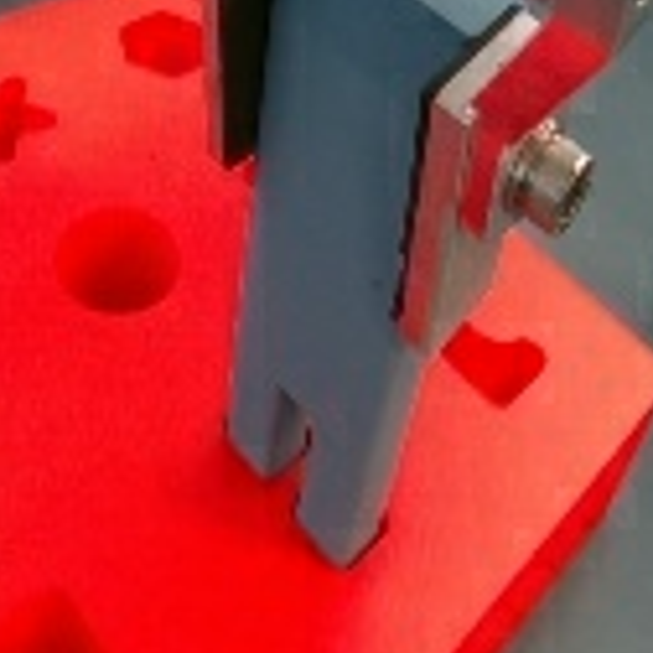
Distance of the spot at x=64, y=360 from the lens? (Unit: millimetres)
200mm

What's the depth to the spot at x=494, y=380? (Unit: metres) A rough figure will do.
0.24m

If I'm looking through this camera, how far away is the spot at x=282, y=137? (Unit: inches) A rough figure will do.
6in

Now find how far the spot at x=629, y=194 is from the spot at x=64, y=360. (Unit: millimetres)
282mm

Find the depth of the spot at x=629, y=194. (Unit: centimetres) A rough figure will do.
39cm

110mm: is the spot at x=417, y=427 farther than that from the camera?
Yes

